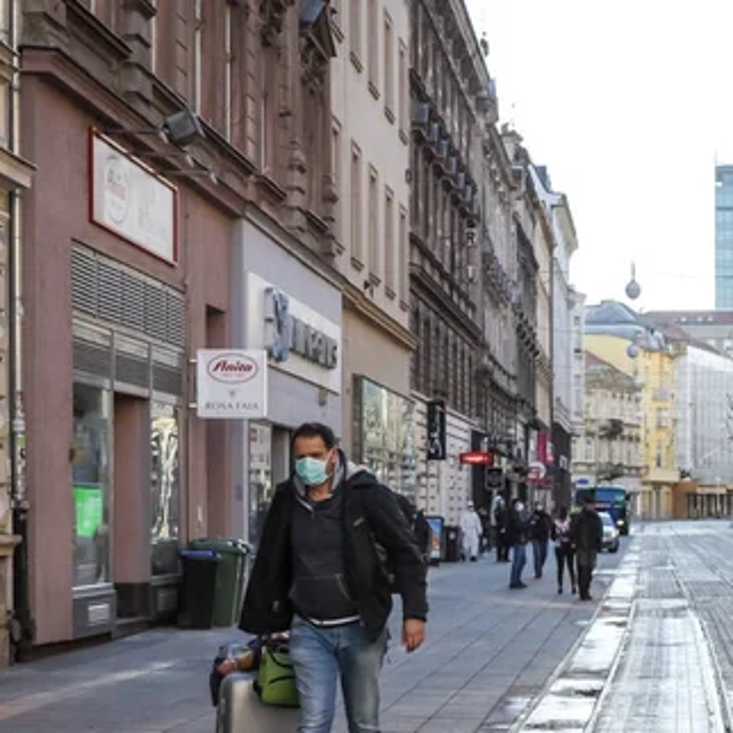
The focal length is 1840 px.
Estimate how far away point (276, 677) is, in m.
8.188
